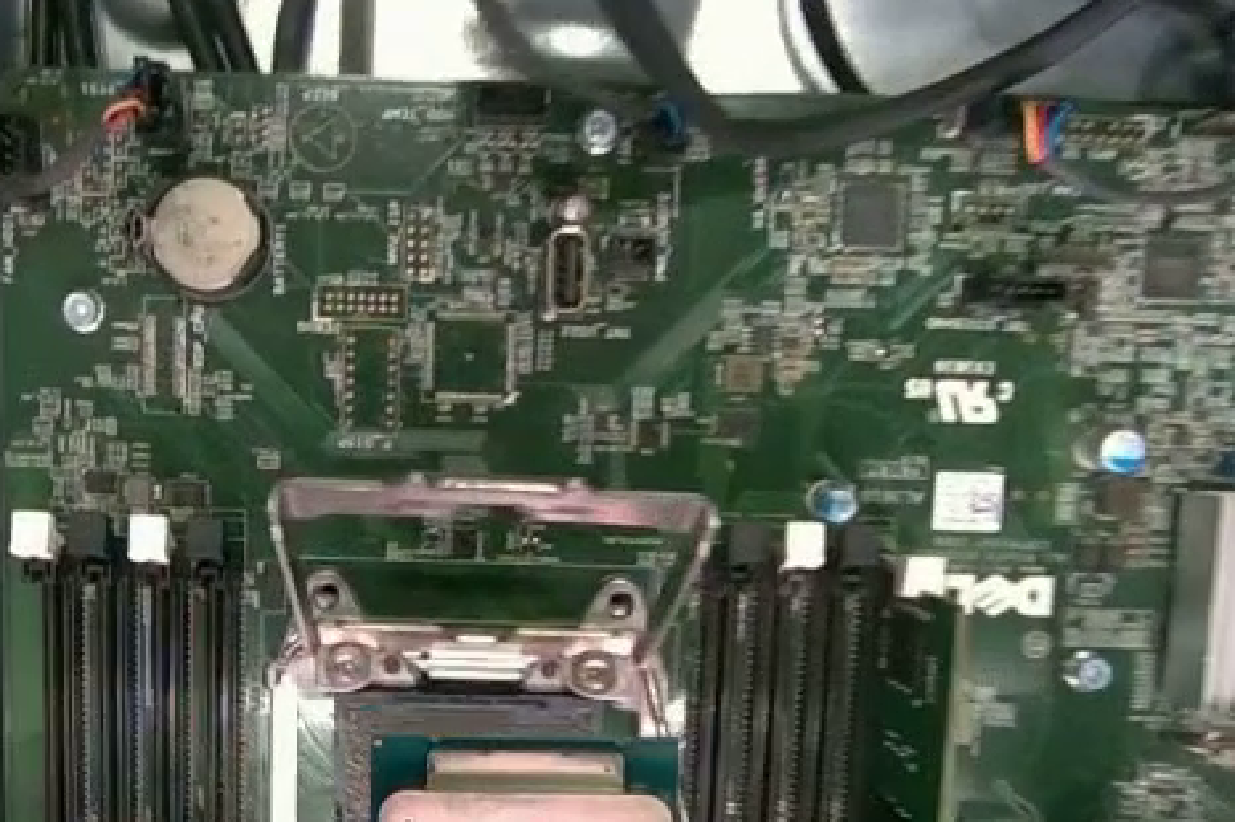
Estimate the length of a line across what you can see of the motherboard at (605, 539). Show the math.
True span ≈ 22.2 cm
Edge pixels: (11, 539), (1193, 539)
Apparent span = 1193 − 11 = 1182 px
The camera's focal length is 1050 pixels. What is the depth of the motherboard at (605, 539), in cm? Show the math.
Distance = focal length × true span / apparent span = 1050 × 22.2 / 1182 = 19.7 cm
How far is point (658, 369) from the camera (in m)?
0.201
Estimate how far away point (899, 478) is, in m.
0.203
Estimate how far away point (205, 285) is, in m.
0.191
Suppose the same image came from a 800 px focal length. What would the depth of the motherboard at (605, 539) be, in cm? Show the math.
Distance = focal length × true span / apparent span = 800 × 22.2 / 1182 = 15.0 cm
